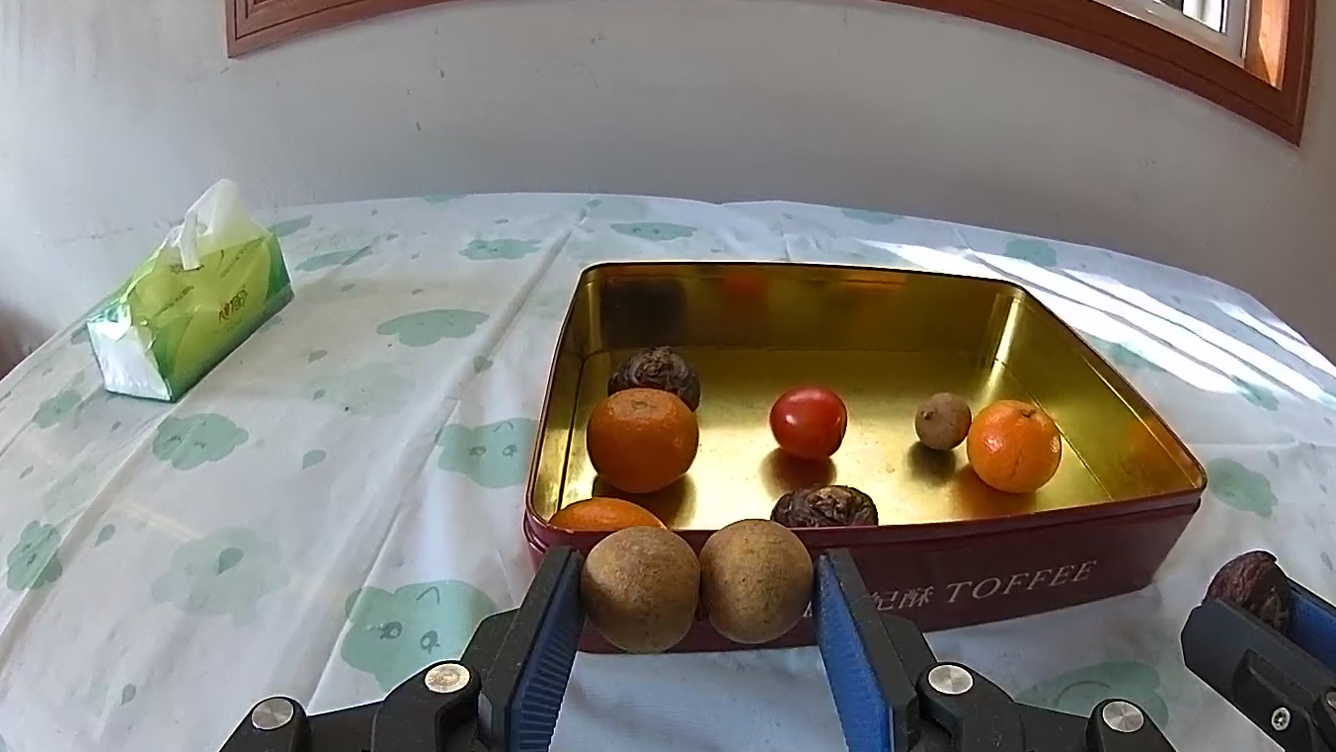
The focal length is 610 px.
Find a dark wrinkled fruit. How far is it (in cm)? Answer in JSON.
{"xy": [652, 370], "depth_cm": 25.2}
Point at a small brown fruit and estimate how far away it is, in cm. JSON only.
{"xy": [755, 588], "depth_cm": 11.0}
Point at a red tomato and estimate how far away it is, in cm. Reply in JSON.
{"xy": [811, 414], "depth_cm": 23.4}
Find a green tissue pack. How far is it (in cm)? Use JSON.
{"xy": [196, 298], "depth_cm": 27.0}
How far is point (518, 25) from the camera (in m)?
0.57
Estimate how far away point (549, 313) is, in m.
0.35
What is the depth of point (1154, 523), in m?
0.16
